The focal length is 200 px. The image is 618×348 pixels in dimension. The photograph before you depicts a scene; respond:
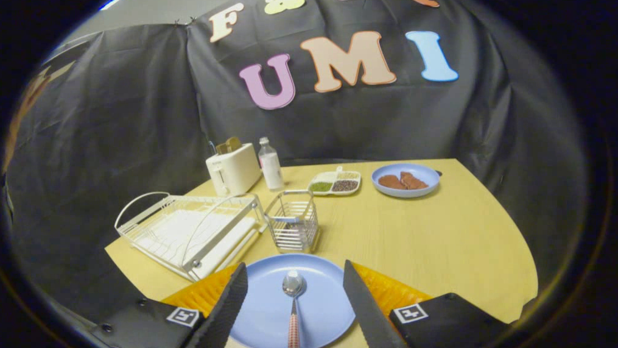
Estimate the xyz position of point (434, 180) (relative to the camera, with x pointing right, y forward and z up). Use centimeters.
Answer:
(35.4, 48.3, -1.2)

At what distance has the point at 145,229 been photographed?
0.532 m

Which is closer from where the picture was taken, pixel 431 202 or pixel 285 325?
pixel 285 325

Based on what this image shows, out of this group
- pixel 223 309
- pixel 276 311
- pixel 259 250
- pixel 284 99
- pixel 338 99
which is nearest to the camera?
pixel 223 309

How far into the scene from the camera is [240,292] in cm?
10.4

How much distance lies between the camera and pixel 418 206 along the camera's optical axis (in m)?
0.419

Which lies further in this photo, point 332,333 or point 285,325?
point 285,325

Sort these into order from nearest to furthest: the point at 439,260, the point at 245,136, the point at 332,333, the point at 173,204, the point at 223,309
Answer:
the point at 223,309, the point at 332,333, the point at 439,260, the point at 173,204, the point at 245,136

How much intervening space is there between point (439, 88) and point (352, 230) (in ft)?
2.377

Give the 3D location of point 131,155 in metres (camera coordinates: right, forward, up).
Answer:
(-0.889, 0.705, 0.133)

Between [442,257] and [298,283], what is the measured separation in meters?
0.254

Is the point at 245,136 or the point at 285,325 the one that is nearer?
the point at 285,325

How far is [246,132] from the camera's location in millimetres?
1026

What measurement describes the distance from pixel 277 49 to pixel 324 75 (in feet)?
0.951

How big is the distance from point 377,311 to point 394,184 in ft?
1.621

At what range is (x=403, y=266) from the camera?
27.2 centimetres

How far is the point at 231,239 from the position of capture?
39.6cm

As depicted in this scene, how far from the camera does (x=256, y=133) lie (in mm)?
1011

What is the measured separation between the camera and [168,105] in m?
0.870

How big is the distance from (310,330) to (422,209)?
369mm

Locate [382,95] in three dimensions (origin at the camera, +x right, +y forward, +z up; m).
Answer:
(0.299, 0.720, 0.369)

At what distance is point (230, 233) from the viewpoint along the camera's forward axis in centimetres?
42.2

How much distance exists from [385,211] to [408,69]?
663 mm
